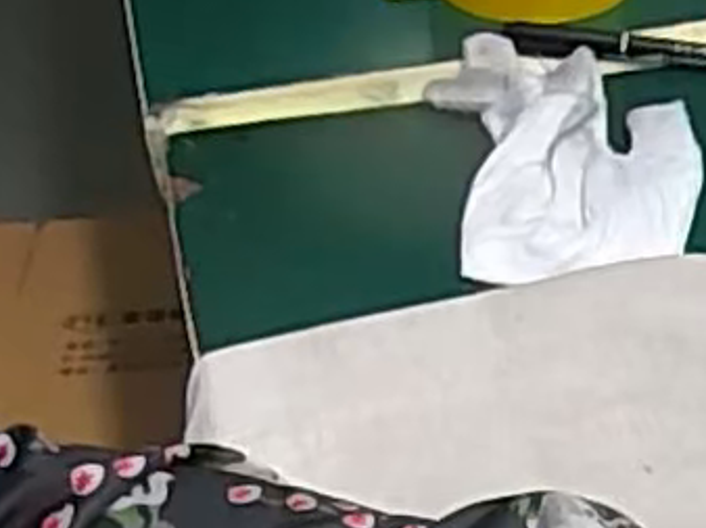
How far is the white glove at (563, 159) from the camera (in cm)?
49.6
